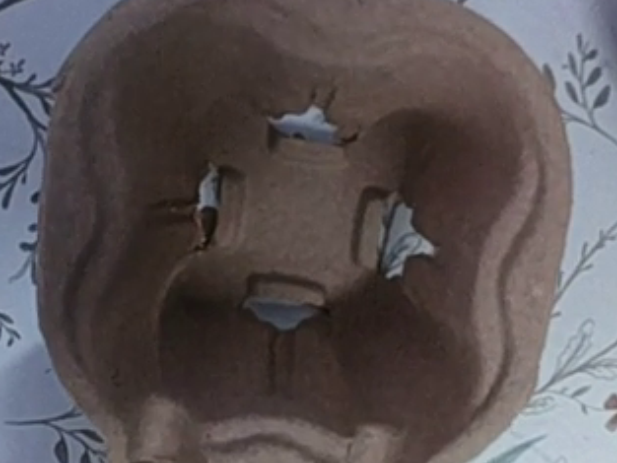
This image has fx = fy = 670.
I want the one farther from the camera, the surface at column 401, row 99 or the surface at column 308, row 190. Return JSON.
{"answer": "surface at column 308, row 190"}
How far off is the surface at column 38, row 456 from the surface at column 121, row 22 in cm? No need to be exact. Return JSON.
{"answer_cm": 13}
In this picture, how far from the camera is the surface at column 271, row 168 in cm? No need to be exact. Return JSON.
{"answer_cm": 17}
Please tell me whether the surface at column 121, row 22 or the surface at column 38, row 456 is farther from the camera. Return JSON.
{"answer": "surface at column 38, row 456"}
